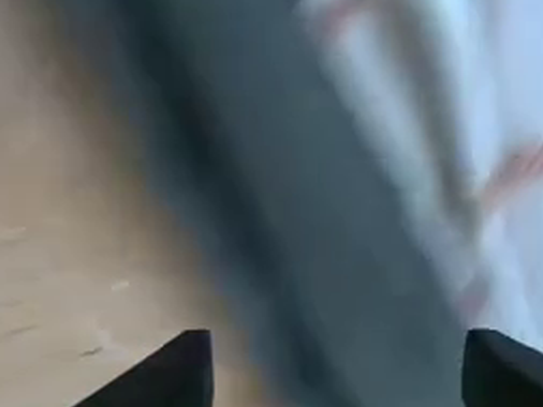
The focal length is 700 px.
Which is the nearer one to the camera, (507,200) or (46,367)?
(46,367)

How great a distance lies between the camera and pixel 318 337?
14.4 cm

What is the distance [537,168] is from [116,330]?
0.10 m

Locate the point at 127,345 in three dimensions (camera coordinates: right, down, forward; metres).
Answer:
(-0.026, 0.026, 0.123)

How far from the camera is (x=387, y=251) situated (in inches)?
5.91

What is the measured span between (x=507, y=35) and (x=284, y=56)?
49mm

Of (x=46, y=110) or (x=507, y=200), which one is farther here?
(x=507, y=200)

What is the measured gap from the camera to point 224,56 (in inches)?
5.11

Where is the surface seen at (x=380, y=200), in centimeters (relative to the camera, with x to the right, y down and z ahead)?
(2.3, 0.0, 14.8)

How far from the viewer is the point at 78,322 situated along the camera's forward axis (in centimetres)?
11.8

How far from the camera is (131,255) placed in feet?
0.40

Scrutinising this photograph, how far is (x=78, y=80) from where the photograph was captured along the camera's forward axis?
0.382 feet

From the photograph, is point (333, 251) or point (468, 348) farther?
point (333, 251)

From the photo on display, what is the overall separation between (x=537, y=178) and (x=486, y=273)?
24mm

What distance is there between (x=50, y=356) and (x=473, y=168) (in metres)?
0.10

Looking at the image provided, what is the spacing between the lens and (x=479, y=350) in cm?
9.7

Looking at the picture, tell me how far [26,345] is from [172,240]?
0.03 meters

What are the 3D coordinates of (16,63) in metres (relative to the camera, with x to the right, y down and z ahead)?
(-0.041, -0.022, 0.111)

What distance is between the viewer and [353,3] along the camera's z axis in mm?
136

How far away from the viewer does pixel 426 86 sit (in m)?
0.14
